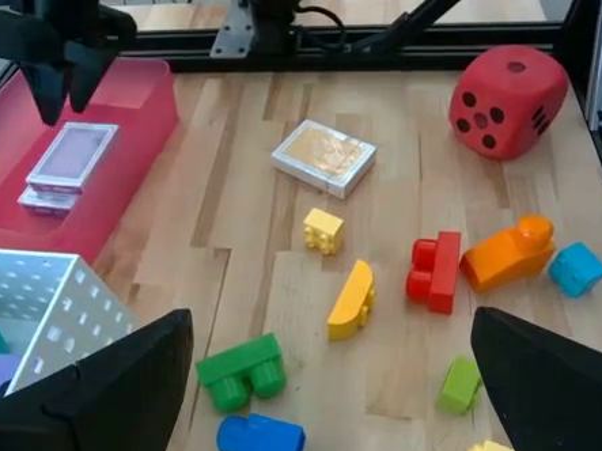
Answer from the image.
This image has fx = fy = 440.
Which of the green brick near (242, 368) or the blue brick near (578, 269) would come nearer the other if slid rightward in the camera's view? The green brick
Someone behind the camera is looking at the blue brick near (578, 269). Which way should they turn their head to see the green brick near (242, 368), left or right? Left
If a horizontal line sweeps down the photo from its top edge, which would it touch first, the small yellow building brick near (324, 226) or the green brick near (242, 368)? The small yellow building brick
